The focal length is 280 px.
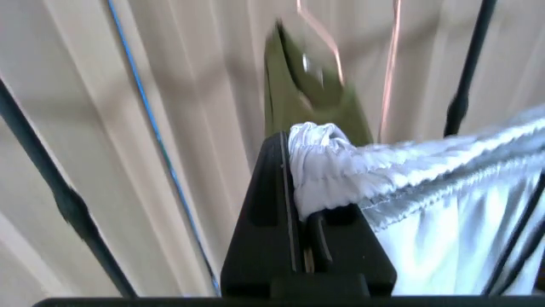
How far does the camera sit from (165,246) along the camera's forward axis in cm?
92.3

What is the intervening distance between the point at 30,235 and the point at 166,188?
37.2 cm

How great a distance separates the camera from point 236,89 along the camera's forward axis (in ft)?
2.186

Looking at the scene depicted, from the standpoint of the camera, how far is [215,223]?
87.9 cm

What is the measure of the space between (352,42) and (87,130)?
687 mm

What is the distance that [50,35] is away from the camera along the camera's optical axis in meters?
0.540

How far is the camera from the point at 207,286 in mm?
994

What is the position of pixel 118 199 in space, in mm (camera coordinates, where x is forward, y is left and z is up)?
(769, 422, -130)

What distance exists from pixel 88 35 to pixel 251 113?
379 millimetres

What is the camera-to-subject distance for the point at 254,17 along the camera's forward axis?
1.961 ft

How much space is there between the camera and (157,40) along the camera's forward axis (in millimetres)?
566

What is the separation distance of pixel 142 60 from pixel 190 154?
0.839ft

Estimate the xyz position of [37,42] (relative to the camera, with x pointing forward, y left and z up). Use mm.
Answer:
(531, 448, 215)

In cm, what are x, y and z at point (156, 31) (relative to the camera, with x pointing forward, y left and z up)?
(55.9, 23.0, 24.8)

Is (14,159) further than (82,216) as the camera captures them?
Yes

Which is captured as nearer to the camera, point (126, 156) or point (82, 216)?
point (82, 216)

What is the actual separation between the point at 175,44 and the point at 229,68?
124 mm

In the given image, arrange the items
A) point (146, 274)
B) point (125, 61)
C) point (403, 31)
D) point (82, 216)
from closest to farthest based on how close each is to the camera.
point (82, 216)
point (125, 61)
point (403, 31)
point (146, 274)

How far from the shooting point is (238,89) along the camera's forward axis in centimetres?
66.8

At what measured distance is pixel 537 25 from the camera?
2.627 ft

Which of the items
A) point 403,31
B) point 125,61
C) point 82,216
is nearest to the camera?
point 82,216

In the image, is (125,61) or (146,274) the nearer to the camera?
(125,61)

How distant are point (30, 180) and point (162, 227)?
35.7cm
